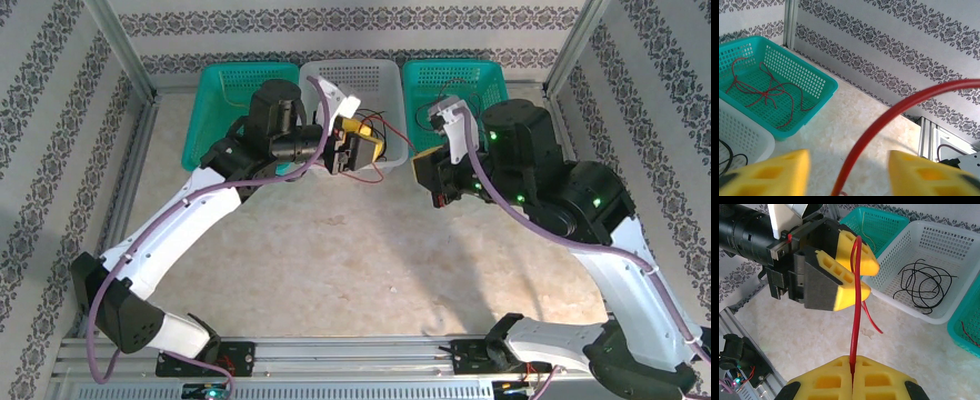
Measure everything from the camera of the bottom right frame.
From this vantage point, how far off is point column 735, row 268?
67.1 centimeters
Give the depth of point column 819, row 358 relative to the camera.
51.0 centimeters
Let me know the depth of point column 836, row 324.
55.8 centimeters
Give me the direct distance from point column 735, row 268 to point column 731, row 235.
62.6 centimeters
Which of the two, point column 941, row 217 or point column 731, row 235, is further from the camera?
point column 941, row 217
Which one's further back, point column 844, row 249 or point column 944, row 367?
point column 944, row 367
